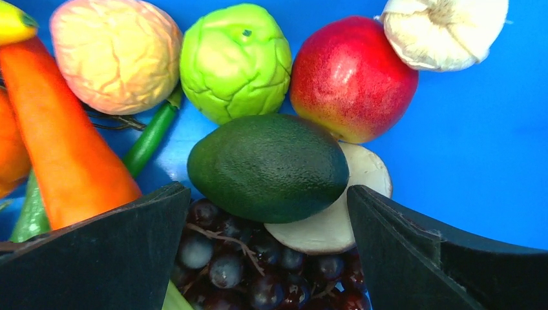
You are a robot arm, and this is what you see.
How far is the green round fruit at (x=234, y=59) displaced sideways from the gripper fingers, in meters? From here, 0.016 m left.
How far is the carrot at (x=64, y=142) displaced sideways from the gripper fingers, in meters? From here, 0.098 m left.
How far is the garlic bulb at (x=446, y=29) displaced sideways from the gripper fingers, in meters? From here, 0.073 m right.
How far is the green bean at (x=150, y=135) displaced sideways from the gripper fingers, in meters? From here, 0.074 m left.
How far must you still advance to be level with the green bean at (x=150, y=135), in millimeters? Roughly 39 mm ahead of the tips.
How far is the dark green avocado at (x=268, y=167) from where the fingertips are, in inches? Something like 1.1 in.
